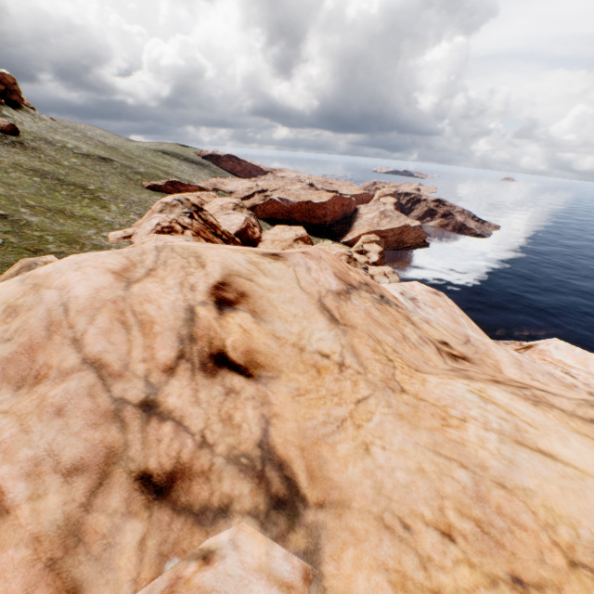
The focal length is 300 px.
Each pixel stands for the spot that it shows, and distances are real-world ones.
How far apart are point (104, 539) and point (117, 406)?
1324 millimetres

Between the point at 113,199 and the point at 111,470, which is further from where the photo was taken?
the point at 113,199

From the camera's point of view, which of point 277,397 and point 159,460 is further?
point 277,397

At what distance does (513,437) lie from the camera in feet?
16.5

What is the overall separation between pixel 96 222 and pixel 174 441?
4803 cm

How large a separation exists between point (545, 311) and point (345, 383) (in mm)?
70604

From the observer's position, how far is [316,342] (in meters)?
5.91

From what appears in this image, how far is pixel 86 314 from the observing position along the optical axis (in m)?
4.46

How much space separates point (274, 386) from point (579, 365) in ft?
55.8

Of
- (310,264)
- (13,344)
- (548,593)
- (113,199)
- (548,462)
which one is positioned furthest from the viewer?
(113,199)

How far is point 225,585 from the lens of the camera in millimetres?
2400

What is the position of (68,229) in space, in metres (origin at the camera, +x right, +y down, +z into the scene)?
(-28.28, -8.32, 36.72)

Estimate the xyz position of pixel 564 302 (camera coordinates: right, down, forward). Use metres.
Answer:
(55.84, 1.06, 61.94)

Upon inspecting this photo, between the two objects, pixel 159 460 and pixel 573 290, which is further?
pixel 573 290

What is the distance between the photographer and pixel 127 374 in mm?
3977

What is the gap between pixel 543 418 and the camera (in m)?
5.67

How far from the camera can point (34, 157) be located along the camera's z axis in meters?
53.6

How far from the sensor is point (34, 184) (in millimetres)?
44969

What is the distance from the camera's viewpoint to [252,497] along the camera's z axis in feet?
10.3

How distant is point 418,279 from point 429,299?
56.3 metres

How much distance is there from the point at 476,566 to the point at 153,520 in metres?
3.34

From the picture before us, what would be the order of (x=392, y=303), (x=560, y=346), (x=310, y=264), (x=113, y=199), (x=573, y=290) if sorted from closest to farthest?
(x=310, y=264)
(x=392, y=303)
(x=560, y=346)
(x=113, y=199)
(x=573, y=290)

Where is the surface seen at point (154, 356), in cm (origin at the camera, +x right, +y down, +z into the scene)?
(-208, 88, 434)
